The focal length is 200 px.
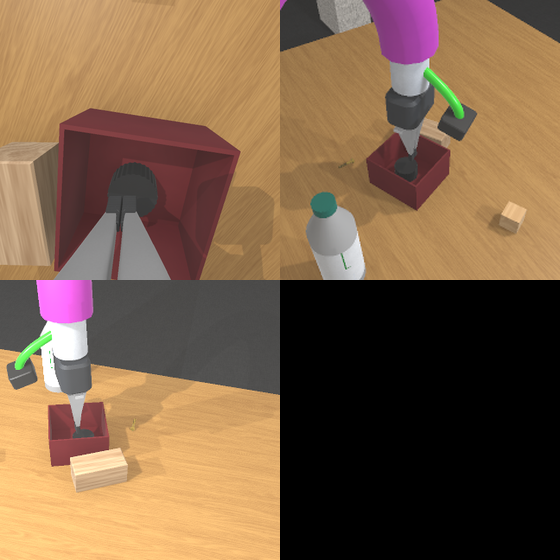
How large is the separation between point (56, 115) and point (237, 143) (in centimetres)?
16.3

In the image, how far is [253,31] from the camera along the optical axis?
151mm

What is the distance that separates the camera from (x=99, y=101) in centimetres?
16.8

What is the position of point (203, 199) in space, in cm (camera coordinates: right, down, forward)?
(4.6, 4.4, 14.6)

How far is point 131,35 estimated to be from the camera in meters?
0.153

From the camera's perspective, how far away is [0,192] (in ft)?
0.462

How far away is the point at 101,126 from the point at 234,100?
116mm

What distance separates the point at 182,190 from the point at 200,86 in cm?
9.5

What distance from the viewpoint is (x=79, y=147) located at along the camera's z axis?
0.145 m

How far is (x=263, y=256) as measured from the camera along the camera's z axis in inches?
8.36

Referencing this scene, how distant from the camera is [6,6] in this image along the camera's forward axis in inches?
5.86

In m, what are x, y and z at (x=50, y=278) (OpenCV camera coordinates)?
(-0.104, 0.161, 0.227)

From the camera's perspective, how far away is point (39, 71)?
0.162 m

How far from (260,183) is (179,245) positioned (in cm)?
9.5

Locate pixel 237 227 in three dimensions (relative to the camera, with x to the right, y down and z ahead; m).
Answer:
(0.099, 0.090, 0.202)

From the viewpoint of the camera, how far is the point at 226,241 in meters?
0.207

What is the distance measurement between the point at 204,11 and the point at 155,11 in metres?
0.036
